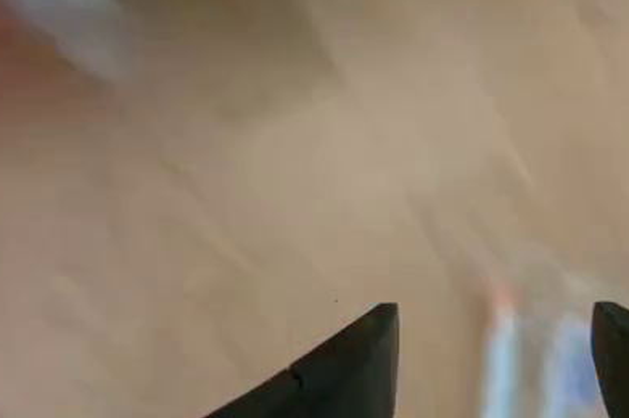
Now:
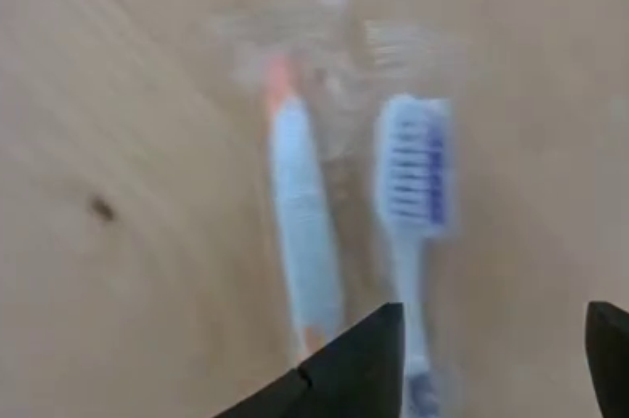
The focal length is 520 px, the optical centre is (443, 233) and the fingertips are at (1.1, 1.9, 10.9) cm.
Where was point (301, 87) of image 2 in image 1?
[517, 302]
